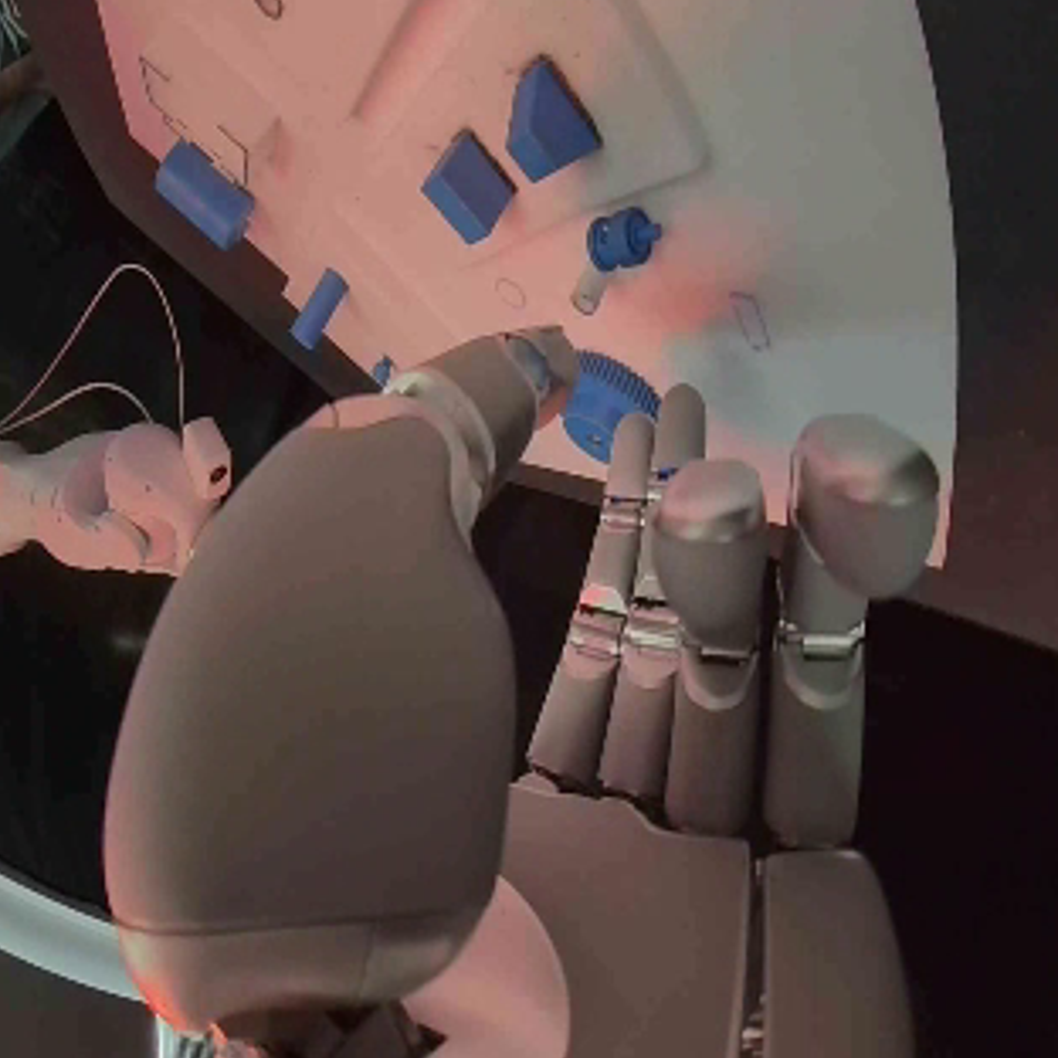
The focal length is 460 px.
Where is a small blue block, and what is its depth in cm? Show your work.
Location: (466, 184)
Endpoints: (443, 157), (496, 219)
Size in pixels = √((496 - 443)² + (219 - 157)²) = 82 px
True size ≈ 2.1 cm
Depth = focal length × true size / size in pixels = 460 × 2.1 / 82 = 11.8 cm
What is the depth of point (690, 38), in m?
0.070
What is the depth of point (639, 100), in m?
0.083
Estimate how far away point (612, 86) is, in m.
0.083
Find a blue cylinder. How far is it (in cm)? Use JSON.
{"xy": [330, 286], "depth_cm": 22.9}
